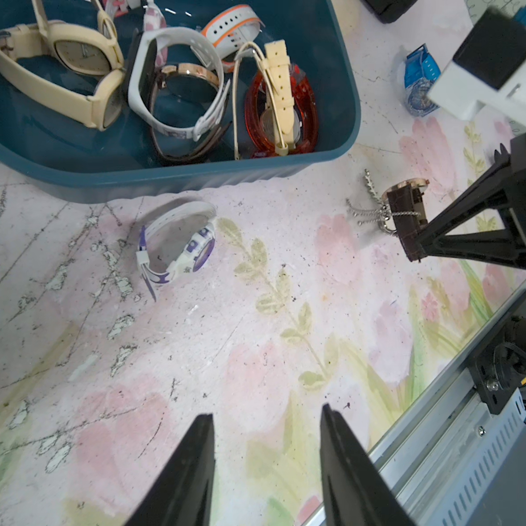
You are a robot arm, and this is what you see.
Which vertical direction in the image should the gripper move in to line up with the dark teal storage box at pixel (x=64, y=153)? up
Considering only horizontal position, should the dark teal storage box at pixel (x=64, y=153) be moved right or left to be centred in the frame? right
Tell me: right or left, which direction moves the gripper away from the purple-and-white watch at pixel (x=198, y=248)? right
Assuming the purple-and-white watch at pixel (x=198, y=248) stays put, should the dark teal storage box at pixel (x=64, y=153) be carried down or up in the picture to reach it? down
